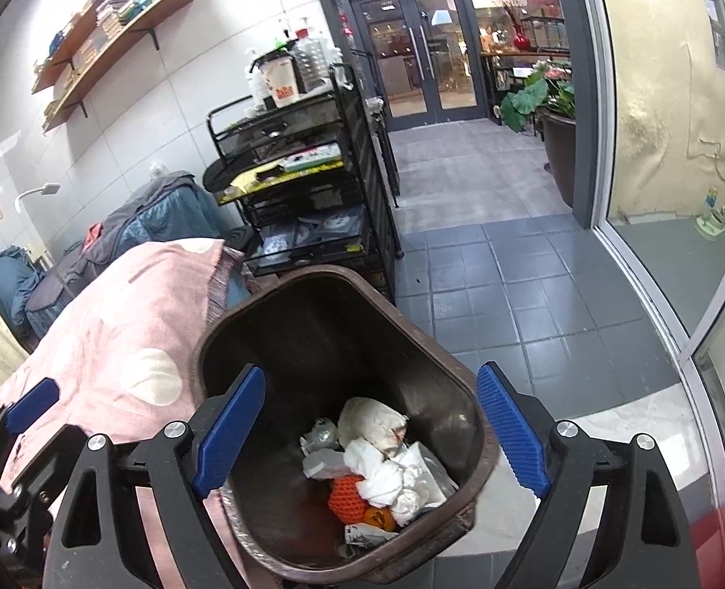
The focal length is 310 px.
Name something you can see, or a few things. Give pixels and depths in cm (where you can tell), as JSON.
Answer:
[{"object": "orange net", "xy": [347, 501]}, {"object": "orange fruit", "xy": [379, 516], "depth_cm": 34.1}, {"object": "dark brown trash bin", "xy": [206, 342], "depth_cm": 31.4}]

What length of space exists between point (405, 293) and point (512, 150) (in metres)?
2.20

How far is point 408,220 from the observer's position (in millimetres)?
1931

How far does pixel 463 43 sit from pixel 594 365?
4.10 meters

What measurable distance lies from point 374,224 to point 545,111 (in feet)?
4.84

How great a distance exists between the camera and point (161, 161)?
3.934 ft

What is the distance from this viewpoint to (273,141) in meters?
0.68

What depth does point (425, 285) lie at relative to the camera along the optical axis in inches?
50.36

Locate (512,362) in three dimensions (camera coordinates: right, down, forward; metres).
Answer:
(0.479, 0.221, 0.889)

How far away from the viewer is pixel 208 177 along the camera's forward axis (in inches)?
43.11

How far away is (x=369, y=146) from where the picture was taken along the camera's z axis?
91.3 cm

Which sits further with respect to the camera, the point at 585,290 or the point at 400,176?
the point at 400,176

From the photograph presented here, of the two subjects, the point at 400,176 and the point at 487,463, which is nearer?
the point at 487,463

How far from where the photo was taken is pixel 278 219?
34.30 inches

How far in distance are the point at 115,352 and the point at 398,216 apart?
1.90 meters

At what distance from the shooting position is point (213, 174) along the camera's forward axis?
108.5 centimetres

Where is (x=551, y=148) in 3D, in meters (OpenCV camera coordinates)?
(1.147, -0.886, 1.462)

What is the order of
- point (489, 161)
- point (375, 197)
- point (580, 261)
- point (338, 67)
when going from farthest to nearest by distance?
1. point (489, 161)
2. point (580, 261)
3. point (375, 197)
4. point (338, 67)
